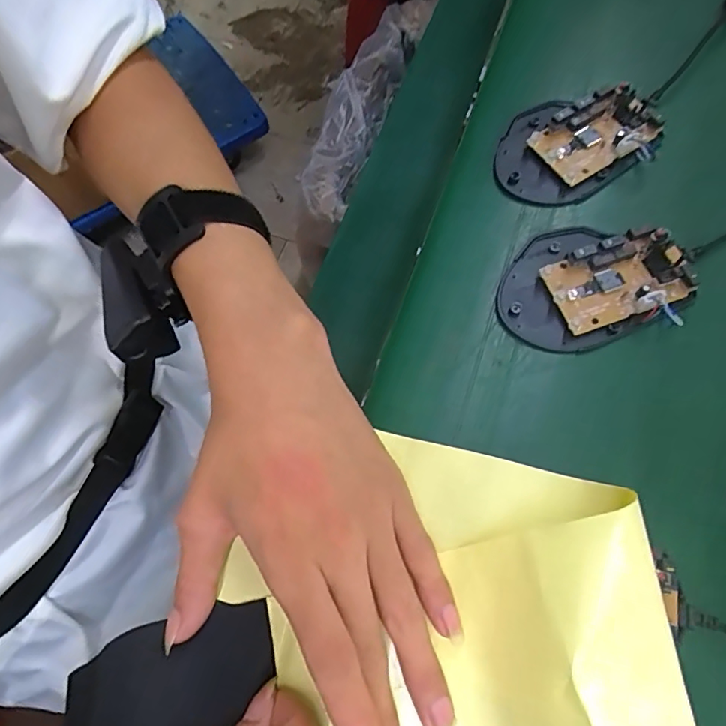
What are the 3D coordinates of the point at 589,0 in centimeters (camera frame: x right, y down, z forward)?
(18.7, -30.1, 42.0)

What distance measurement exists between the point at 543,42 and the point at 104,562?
0.569 m

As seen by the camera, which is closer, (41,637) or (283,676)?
(283,676)

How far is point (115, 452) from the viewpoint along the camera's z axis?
0.348 m

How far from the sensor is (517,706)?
204mm

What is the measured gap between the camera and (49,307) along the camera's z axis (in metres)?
0.303

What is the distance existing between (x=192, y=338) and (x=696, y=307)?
37.4 centimetres

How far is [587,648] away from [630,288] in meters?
0.183

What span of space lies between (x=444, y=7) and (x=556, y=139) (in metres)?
0.325

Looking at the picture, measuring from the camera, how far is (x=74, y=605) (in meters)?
0.344

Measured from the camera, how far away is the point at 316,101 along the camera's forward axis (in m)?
1.321

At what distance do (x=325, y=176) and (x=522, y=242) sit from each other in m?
0.337

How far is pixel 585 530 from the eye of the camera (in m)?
0.196

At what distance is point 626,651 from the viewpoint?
0.180 metres

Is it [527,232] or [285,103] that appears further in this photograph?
[285,103]

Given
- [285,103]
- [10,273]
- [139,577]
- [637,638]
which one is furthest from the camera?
[285,103]

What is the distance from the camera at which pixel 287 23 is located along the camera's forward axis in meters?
1.575

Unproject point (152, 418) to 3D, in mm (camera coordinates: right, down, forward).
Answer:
(-152, 40, 366)

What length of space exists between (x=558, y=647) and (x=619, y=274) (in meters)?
0.191

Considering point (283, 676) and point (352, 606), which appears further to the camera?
point (283, 676)

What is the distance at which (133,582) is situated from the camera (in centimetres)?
37.9

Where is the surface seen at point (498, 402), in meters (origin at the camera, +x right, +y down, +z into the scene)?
(0.072, 0.021, 0.270)

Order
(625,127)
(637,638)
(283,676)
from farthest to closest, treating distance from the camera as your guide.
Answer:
(625,127) > (283,676) > (637,638)
